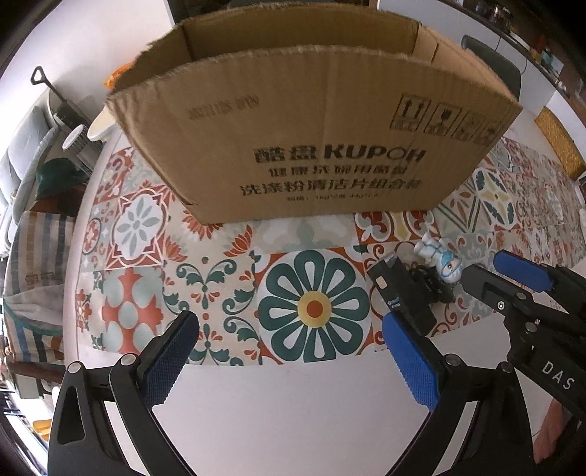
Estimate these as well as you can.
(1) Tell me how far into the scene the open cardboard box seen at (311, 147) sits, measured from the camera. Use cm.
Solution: 11.4 centimetres, roughly.
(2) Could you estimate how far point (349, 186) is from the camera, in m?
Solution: Close to 0.154 metres.
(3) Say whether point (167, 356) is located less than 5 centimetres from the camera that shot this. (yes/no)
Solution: No.
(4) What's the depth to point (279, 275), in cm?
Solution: Somewhere near 18.6 centimetres.
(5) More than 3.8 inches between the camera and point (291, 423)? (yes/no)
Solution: Yes.
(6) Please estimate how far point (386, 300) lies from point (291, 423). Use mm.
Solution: That's roughly 130 millimetres.
